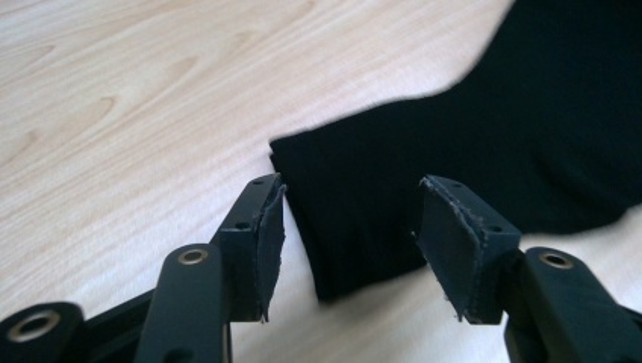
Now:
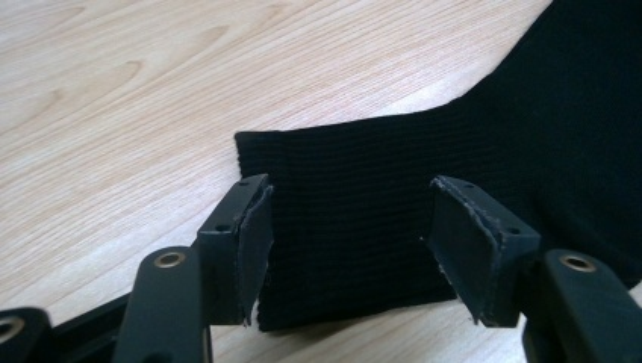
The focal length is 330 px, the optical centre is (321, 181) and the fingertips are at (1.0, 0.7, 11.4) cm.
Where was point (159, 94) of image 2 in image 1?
[135, 128]
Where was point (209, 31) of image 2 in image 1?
[180, 62]
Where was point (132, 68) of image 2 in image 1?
[106, 104]
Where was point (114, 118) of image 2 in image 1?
[91, 156]
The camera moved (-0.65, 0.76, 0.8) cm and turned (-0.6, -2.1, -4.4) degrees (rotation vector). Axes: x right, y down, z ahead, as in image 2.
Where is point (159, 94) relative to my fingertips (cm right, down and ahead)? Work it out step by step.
Same point in image 1: (135, 128)
Lens distortion: small
Corrected for the turn = (135, 128) rotated by (0.6, 2.1, 4.4) degrees = (155, 112)
Parallax in y = 112 − 94 = 18 px
Pixels from centre = 112 − 181 = -69 px
Depth = (focal length × move down − pixels from centre × move ahead) ÷ parallax = (330 × 0.76 − (-69) × 0.8) ÷ 18 = (250.8 − (-55.2)) ÷ 18 = 306 ÷ 18 = 17.0 cm
Right of the camera = (x − centre x) × depth ÷ focal length = (159 − 321) × 17.0 ÷ 330 = -8.3 cm
Down from the camera = (y − centre y) × depth ÷ focal length = (94 − 181) × 17.0 ÷ 330 = -4.5 cm
From the fingertips = (right, down, depth) − fingertips = (-8.3, -4.5, 17.0) − (1.0, 0.7, 11.4) = (-9.3, -5.2, 5.6) cm
Is that point where the fingertips would close? no
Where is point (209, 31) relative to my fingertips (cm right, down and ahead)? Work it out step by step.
Same point in image 1: (180, 62)
Lens distortion: small
Corrected for the turn = (180, 62) rotated by (0.6, 2.1, 4.4) degrees = (203, 50)
Parallax in y = 50 − 31 = 19 px
Pixels from centre = 50 − 181 = -131 px
Depth = (focal length × move down − pixels from centre × move ahead) ÷ parallax = (330 × 0.76 − (-131) × 0.8) ÷ 19 = (250.8 − (-104.8)) ÷ 19 = 355.6 ÷ 19 = 18.7 cm
Right of the camera = (x − centre x) × depth ÷ focal length = (209 − 321) × 18.7 ÷ 330 = -6.3 cm
Down from the camera = (y − centre y) × depth ÷ focal length = (31 − 181) × 18.7 ÷ 330 = -8.5 cm
From the fingertips = (right, down, depth) − fingertips = (-6.3, -8.5, 18.7) − (1.0, 0.7, 11.4) = (-7.3, -9.2, 7.3) cm
Is that point where the fingertips would close? no
